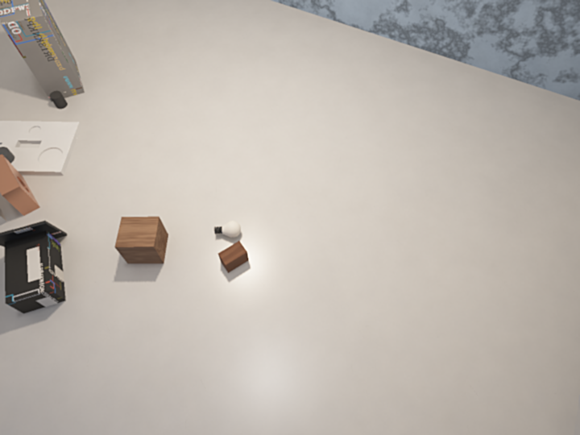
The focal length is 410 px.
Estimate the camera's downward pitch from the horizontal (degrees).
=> 60
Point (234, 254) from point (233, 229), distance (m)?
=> 0.050
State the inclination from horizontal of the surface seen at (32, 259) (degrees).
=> 0
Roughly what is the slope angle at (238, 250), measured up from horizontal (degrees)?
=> 0
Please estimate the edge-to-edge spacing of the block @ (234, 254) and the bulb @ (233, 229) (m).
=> 0.020
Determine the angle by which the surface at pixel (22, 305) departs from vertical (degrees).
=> 0
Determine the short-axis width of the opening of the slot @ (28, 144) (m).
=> 0.018
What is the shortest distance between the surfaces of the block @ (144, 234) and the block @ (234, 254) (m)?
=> 0.093
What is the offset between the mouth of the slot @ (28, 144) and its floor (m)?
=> 0.011
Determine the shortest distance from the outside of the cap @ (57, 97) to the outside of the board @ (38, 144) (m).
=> 0.046
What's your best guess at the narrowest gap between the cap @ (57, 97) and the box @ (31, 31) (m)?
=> 0.006
